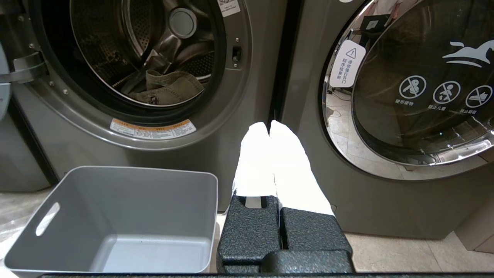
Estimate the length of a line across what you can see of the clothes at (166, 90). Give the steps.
Physical span ≈ 9.9 cm
Opposite edges: (166, 105), (167, 74)
Span in the image = √((167 - 166)² + (105 - 74)²) = 31 px
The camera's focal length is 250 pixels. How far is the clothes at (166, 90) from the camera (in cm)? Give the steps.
Depth = focal length · physical span / span in the image = 250 · 9.9 / 31 = 79.8 cm
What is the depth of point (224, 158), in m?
0.761
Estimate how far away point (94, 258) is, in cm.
73.0
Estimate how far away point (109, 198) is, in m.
0.710
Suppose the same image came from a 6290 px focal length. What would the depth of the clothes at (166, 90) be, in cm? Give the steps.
Depth = focal length · physical span / span in the image = 6290 · 9.9 / 31 = 2008.7 cm
